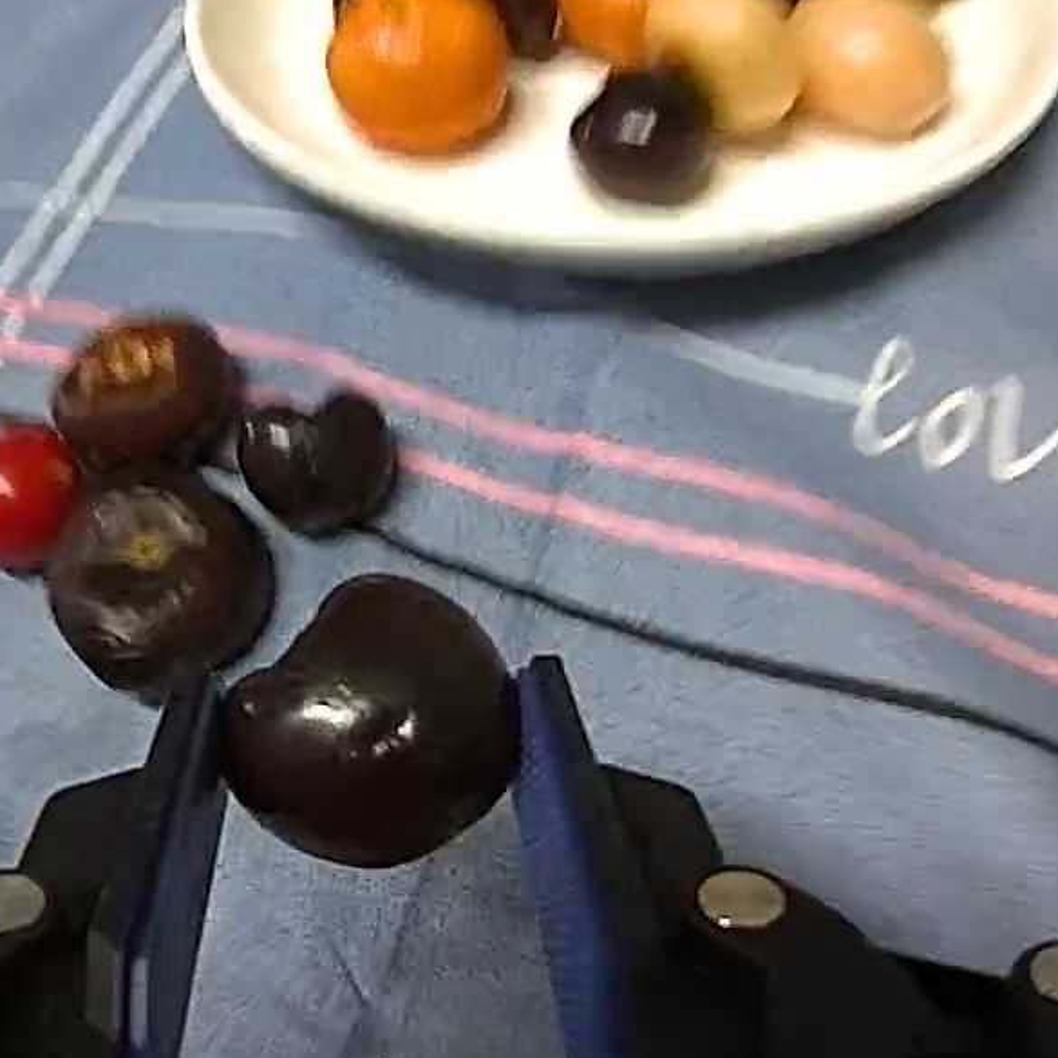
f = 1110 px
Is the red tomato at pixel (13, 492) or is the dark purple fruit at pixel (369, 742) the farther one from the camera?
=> The red tomato, by depth.
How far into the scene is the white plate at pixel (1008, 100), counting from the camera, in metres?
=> Maybe 0.234 m.
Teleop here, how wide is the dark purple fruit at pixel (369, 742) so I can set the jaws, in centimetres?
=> Probably around 3.1 cm.
